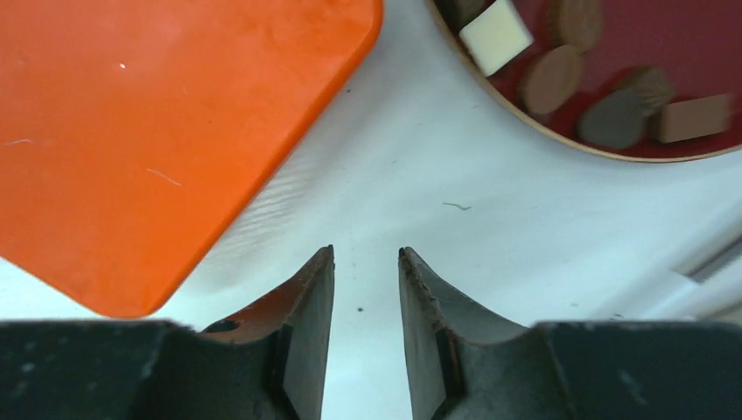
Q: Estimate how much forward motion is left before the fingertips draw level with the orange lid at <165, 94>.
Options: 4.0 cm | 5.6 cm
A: 4.0 cm
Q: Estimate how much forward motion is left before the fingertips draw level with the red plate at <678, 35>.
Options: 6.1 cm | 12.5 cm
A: 12.5 cm
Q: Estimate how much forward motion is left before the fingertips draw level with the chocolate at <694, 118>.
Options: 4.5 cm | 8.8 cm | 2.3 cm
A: 8.8 cm
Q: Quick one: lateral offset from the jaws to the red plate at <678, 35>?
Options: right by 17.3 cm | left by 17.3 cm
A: right by 17.3 cm
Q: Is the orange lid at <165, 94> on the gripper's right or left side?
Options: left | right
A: left
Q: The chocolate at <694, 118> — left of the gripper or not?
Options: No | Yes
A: No
